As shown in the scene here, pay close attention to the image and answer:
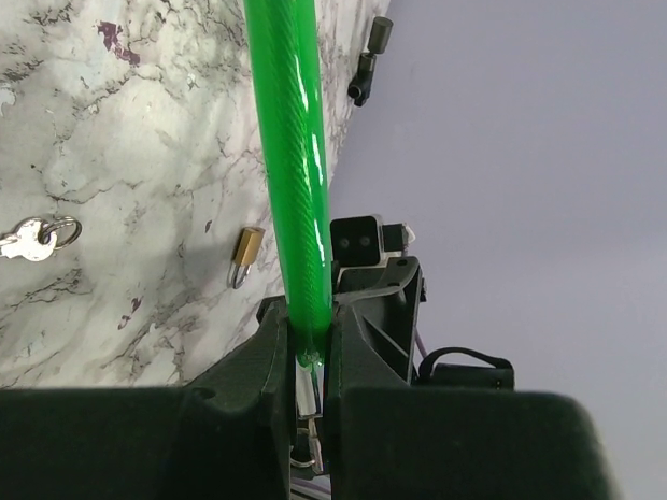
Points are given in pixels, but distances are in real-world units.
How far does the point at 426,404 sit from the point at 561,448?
0.010 m

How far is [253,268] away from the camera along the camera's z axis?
0.438m

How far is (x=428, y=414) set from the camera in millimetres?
33

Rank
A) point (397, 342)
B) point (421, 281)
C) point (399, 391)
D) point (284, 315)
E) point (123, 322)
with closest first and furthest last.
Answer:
point (399, 391), point (284, 315), point (123, 322), point (397, 342), point (421, 281)

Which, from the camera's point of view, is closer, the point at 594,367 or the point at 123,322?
the point at 123,322

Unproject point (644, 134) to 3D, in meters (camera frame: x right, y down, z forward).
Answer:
(0.515, -0.190, 0.692)

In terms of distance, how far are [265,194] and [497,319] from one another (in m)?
0.526

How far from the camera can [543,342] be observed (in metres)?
0.734

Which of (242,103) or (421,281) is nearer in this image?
(242,103)

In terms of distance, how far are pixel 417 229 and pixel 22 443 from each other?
2.420 ft

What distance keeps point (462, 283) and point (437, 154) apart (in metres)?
0.231

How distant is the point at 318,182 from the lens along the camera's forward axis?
8.5 centimetres

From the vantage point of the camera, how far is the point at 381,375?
82mm

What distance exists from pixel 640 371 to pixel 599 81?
49.9 cm

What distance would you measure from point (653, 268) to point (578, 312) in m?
0.140

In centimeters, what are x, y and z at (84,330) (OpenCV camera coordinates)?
(-11.5, 3.7, 19.3)

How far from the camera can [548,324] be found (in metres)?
0.730

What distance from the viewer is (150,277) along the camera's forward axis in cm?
23.6

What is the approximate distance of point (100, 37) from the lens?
14.8cm

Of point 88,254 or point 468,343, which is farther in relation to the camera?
point 468,343

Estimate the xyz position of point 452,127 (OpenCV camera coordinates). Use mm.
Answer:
(206, -212, 732)

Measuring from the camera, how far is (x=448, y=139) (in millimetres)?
734

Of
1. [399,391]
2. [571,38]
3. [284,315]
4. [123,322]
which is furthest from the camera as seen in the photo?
[571,38]
